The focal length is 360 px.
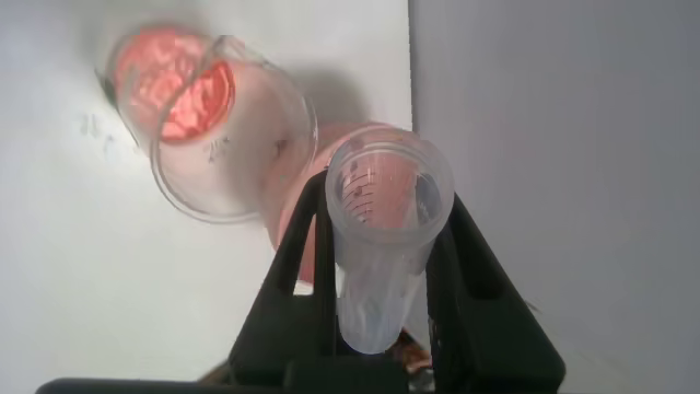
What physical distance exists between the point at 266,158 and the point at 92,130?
0.402ft

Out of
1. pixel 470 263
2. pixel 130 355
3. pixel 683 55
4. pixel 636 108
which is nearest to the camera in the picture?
pixel 470 263

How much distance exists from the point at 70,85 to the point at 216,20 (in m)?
0.09

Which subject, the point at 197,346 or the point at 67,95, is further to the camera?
the point at 197,346

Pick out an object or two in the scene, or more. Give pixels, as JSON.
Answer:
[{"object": "clear test tube", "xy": [383, 229]}]

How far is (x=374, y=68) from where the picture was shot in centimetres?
32.6

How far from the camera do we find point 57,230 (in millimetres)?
226

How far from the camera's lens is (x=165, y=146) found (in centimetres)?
24.4

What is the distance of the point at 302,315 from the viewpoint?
76 millimetres

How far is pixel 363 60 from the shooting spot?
12.36 inches

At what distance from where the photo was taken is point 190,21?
217 millimetres

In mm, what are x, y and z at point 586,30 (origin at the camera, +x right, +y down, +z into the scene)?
(148, -105, 217)

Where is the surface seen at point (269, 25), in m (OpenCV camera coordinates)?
(-0.055, -0.123, 0.249)

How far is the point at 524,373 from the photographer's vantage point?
0.208 ft

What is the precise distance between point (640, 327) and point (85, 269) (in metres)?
0.44

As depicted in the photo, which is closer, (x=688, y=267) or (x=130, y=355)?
(x=688, y=267)

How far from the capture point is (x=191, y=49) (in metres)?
0.22

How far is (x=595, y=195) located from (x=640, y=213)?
0.03 meters
